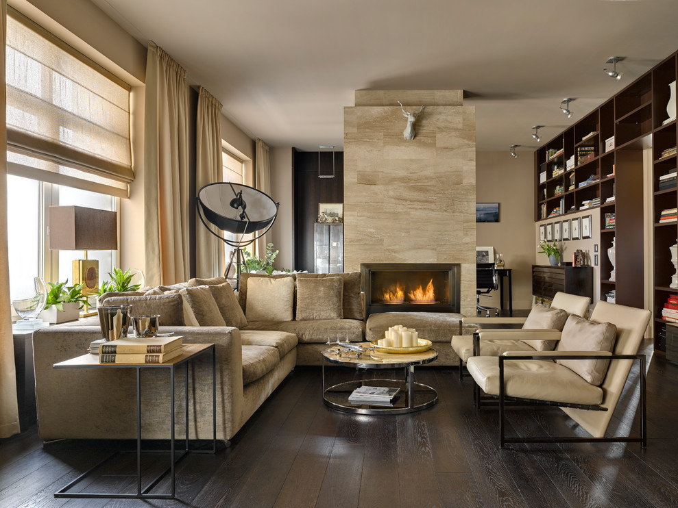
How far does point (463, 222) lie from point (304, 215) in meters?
4.41

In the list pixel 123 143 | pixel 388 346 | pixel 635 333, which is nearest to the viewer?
pixel 635 333

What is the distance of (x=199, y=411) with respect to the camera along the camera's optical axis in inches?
110

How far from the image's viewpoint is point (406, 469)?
8.25ft

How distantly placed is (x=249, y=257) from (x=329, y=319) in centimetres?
354

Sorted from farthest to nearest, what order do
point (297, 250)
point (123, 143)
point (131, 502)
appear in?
point (297, 250)
point (123, 143)
point (131, 502)

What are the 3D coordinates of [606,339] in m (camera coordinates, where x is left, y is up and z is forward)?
(-1.42, -0.46, 2.84)

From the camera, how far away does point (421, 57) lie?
5.10 meters

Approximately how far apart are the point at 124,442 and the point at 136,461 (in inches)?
12.2

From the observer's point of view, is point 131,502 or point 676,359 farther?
point 676,359

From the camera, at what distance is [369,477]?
2424 mm

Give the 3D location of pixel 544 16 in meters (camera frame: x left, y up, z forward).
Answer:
(-1.64, 1.90, 4.25)

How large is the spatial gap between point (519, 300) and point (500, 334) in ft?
22.7

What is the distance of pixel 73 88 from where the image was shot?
13.1ft

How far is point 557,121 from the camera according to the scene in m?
7.62

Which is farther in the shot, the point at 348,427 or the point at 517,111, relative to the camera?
the point at 517,111

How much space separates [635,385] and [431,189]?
2.82 meters

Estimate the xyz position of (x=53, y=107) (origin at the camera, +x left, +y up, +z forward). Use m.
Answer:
(2.00, 1.03, 3.74)

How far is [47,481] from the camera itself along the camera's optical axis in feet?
7.85

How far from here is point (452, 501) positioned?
2178mm

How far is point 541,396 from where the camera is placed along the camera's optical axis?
2780 millimetres

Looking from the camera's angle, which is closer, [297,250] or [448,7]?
[448,7]

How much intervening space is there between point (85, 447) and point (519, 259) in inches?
338
